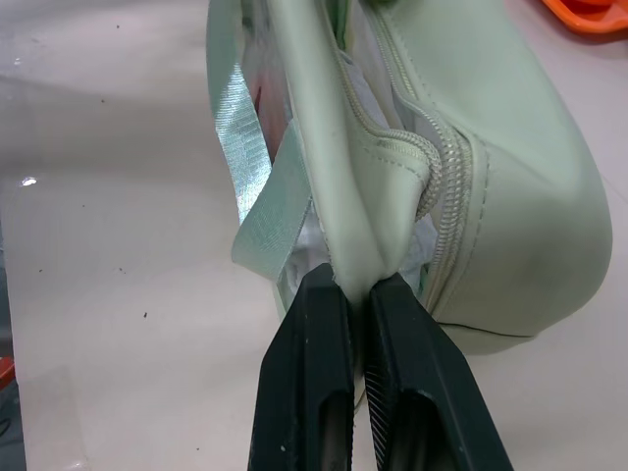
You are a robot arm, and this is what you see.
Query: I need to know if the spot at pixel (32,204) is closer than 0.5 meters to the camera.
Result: yep
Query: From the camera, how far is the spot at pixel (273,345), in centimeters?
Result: 6.7
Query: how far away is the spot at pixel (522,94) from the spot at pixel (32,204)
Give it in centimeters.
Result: 27.7
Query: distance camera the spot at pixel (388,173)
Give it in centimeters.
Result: 8.7
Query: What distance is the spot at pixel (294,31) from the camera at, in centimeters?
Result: 8.1
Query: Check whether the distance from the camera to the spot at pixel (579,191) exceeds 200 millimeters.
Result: nope
